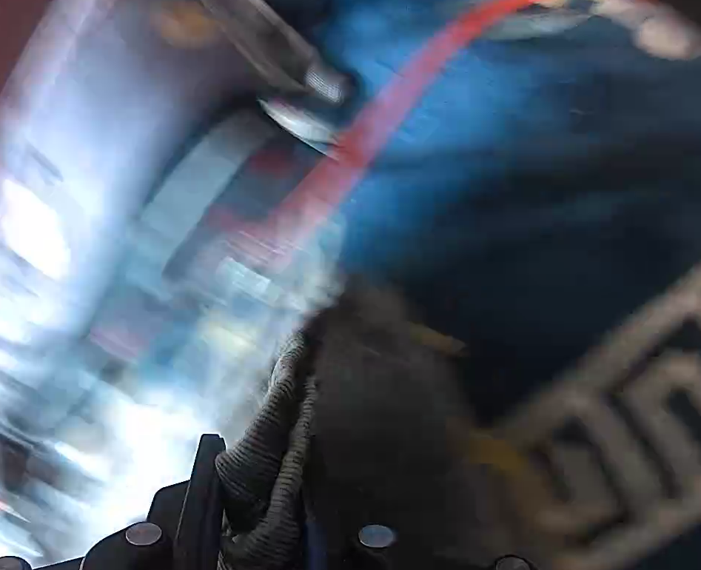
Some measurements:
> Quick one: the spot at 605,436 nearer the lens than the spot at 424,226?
Yes
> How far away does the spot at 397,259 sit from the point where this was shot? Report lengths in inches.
8.4 in
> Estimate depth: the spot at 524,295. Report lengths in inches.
6.5 in
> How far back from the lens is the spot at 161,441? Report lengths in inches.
12.2 in
